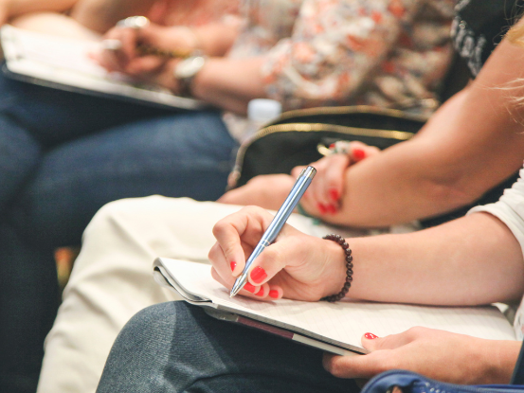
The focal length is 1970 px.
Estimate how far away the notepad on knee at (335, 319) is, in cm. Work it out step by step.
Endpoints: (159, 285), (514, 339)
Physical span ≈ 35.3 cm
Span in pixels = √((514 − 159)² + (339 − 285)²) = 359 px
Distance = focal length × physical span ÷ span in pixels = 1970 × 35.3 ÷ 359 = 193.7 cm
